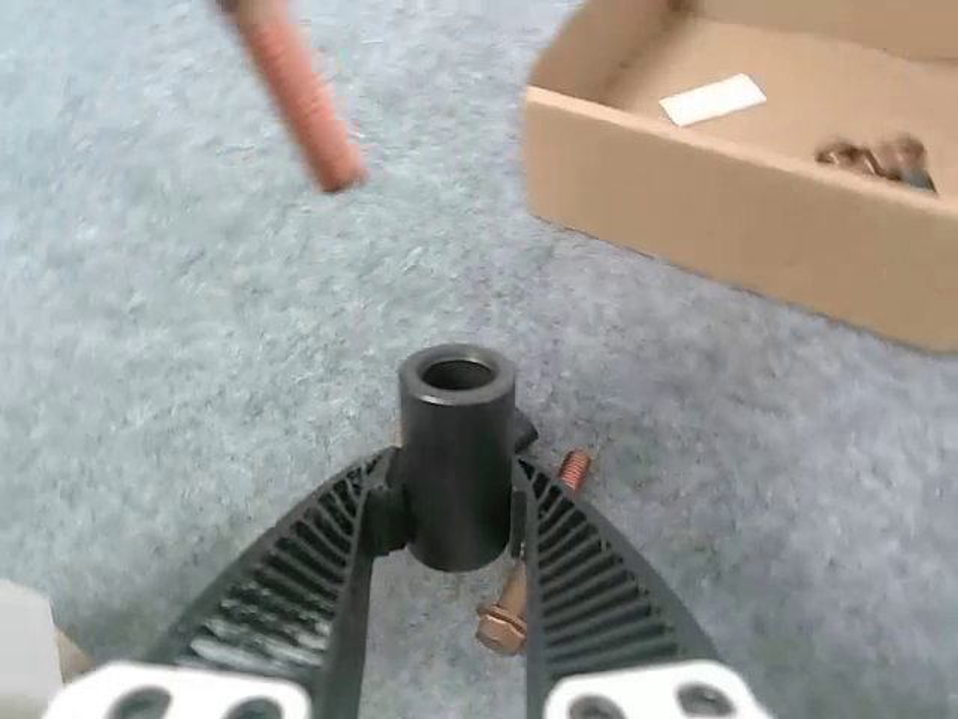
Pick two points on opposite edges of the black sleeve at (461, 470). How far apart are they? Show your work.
True size ≈ 4.2 cm
Opposite edges: (455, 570), (470, 345)
Size in pixels = √((470 − 455)² + (570 − 345)²) = 225 px
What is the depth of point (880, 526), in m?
0.23
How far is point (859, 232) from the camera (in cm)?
23.5
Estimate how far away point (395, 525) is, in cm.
12.1
